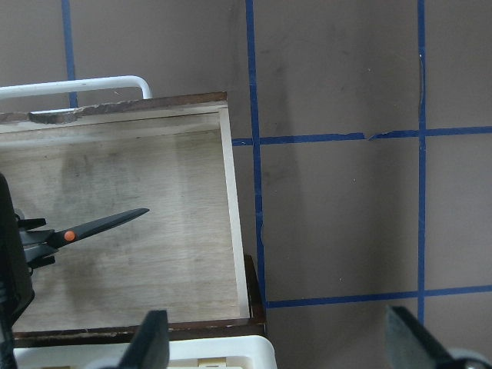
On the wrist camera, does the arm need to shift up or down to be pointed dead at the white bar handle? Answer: up
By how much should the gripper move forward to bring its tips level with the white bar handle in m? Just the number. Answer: 0.204
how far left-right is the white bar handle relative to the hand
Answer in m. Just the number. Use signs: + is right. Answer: -0.137
